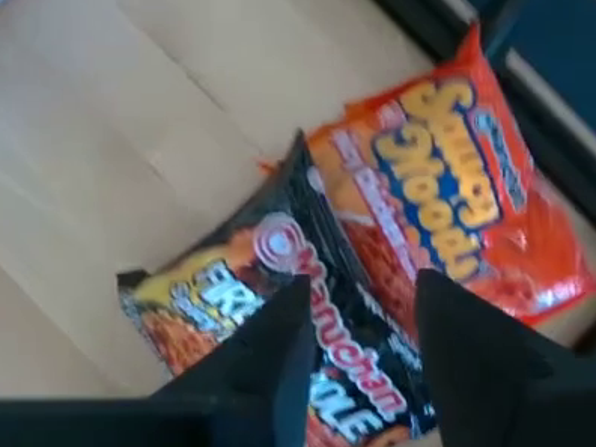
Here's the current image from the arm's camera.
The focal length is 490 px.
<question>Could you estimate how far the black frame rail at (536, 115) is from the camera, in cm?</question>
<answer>24.8 centimeters</answer>
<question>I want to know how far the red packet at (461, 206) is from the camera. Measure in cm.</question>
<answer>20.7 centimeters</answer>
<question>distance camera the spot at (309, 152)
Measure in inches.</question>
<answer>7.9 inches</answer>
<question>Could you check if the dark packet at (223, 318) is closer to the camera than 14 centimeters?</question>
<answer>no</answer>
